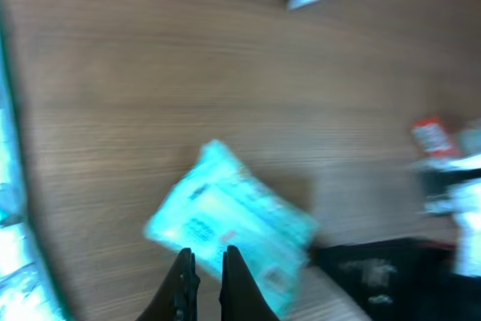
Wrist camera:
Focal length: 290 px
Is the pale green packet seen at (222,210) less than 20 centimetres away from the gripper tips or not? yes
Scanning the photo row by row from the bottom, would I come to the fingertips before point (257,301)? no
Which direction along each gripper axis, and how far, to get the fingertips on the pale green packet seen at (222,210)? right: 0.8 centimetres, then down: 5.5 centimetres, then forward: 10.5 centimetres
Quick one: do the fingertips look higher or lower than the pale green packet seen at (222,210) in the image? lower
